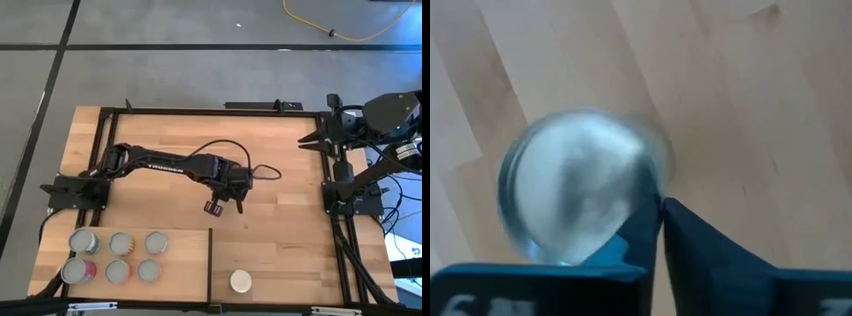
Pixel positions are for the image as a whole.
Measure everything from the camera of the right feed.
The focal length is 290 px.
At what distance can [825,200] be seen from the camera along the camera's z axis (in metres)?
0.188

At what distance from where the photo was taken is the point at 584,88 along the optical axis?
0.204 meters

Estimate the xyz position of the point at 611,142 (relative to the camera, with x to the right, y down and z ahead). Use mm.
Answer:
(-12, -6, 119)

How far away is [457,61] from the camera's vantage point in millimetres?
217

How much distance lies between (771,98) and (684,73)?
0.058m

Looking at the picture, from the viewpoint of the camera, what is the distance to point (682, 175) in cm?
20.0

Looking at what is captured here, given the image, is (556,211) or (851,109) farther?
(851,109)

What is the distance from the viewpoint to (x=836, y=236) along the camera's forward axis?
0.621 feet

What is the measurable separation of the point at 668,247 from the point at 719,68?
0.448 ft

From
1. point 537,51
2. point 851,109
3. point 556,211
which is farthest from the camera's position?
point 537,51

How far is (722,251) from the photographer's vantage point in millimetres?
65

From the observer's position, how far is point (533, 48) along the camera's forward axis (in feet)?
0.679

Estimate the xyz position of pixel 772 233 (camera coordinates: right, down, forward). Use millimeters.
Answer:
(89, 51, 195)

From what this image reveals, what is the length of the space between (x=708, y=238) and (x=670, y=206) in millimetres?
27

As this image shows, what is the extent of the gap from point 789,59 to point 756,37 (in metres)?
0.025

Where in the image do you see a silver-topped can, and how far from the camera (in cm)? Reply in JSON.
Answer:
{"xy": [579, 183], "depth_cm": 11.9}

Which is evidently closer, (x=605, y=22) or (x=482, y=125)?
(x=605, y=22)

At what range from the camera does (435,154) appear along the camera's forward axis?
229 mm
